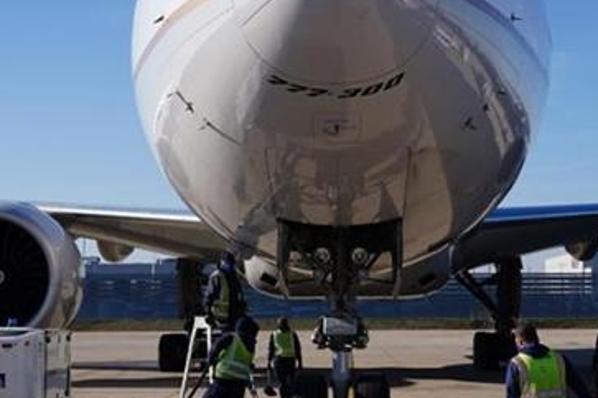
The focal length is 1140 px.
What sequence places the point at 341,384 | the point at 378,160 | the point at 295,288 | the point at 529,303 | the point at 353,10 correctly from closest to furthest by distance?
the point at 353,10 < the point at 378,160 < the point at 341,384 < the point at 295,288 < the point at 529,303

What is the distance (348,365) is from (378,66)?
3.14 meters

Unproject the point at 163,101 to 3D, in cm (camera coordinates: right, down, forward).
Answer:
(-89, -65, 762)

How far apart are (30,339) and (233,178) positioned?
1.65 meters

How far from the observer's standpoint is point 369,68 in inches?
249

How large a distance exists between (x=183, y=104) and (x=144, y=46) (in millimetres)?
941

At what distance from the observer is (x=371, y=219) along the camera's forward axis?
26.9 ft

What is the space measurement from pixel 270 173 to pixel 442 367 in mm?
12148

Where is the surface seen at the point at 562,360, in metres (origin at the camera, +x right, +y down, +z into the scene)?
(1.54, 0.95, 6.60)

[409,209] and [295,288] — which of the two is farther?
[295,288]

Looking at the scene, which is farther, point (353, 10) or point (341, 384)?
point (341, 384)

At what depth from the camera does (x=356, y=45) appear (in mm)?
6192

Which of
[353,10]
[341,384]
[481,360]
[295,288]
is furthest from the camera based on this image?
[481,360]

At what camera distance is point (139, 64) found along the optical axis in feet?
27.1

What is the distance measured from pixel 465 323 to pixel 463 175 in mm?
36201

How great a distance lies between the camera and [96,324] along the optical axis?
154 ft

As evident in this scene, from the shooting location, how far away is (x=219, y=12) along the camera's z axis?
6556 millimetres

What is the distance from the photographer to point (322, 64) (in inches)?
248

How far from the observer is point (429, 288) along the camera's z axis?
41.8 feet

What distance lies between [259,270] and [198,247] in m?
3.09

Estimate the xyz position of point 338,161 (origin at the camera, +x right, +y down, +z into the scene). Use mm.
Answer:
(250, -234, 7200)

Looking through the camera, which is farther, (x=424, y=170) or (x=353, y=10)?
(x=424, y=170)

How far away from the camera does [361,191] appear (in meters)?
7.65
